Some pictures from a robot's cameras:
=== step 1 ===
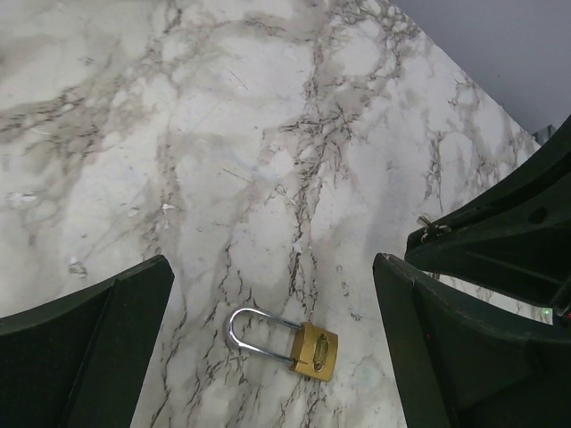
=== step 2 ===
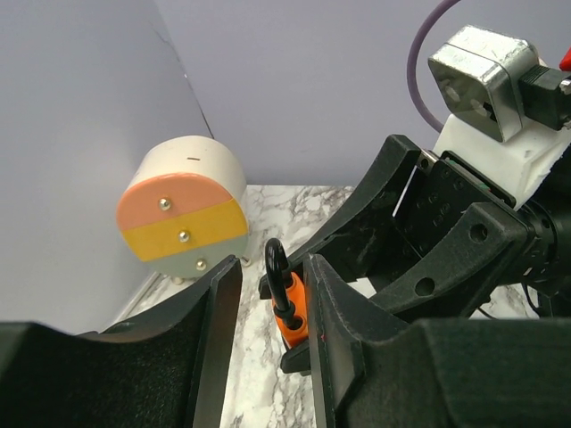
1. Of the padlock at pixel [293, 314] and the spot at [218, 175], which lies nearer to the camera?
padlock at pixel [293, 314]
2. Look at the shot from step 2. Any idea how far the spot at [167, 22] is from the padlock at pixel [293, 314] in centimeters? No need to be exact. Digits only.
85
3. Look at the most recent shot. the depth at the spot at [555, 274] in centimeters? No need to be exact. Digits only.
21
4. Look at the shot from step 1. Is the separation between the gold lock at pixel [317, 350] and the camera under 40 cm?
Yes
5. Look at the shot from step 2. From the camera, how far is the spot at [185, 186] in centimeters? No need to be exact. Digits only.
60
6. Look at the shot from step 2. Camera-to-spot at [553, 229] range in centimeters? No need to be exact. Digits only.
20
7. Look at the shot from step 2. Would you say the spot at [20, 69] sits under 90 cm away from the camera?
Yes
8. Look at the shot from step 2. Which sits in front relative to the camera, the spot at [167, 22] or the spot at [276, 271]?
spot at [276, 271]
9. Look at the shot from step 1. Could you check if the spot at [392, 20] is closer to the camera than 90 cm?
Yes
